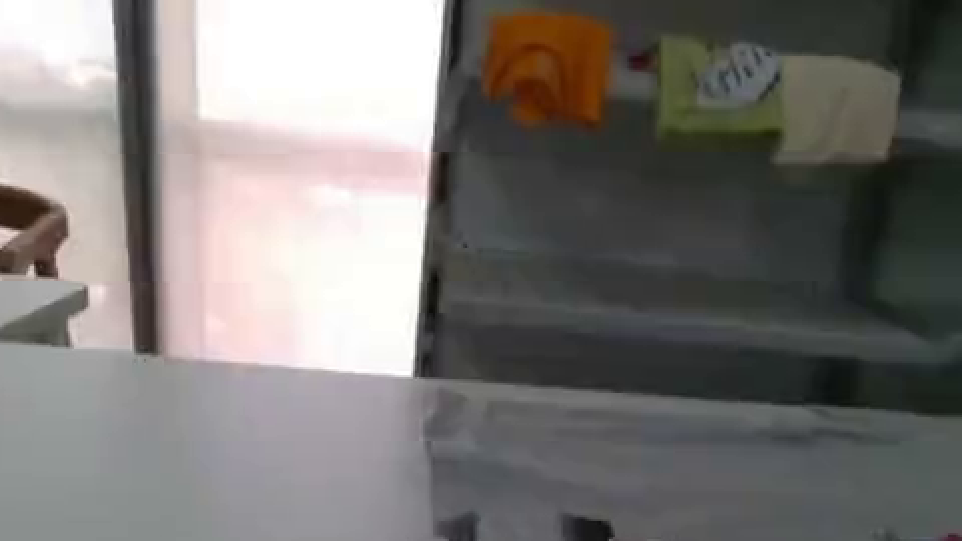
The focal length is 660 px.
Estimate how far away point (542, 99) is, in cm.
96.0
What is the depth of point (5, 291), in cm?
62.0
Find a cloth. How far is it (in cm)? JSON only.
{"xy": [550, 49], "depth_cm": 93.9}
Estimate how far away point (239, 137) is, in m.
1.53
